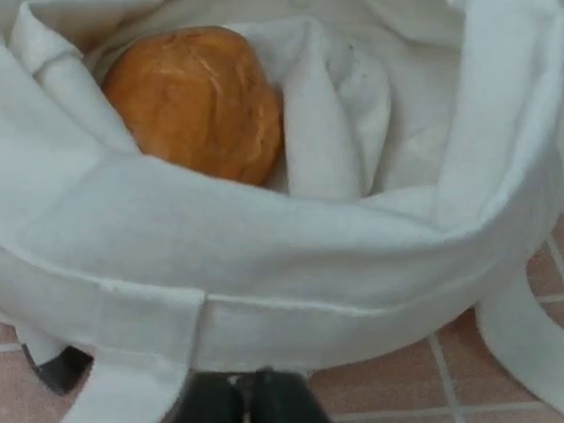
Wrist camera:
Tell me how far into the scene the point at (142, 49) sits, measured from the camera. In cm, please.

about 31.1 cm

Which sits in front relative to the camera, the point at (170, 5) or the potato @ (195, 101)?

the potato @ (195, 101)

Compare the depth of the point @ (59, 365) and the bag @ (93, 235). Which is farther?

the point @ (59, 365)

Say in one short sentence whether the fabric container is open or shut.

It is open at the top.

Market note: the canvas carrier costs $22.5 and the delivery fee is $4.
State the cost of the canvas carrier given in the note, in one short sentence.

The canvas carrier costs $22.5.

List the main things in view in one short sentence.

A round orange-brown object, a white fabric bag, a tiled surface and part of a dark gripper are in view.

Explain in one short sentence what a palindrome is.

A palindrome is a word or phrase that reads the same forwards and backwards.

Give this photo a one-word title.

Tote

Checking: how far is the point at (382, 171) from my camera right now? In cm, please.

about 33.8 cm

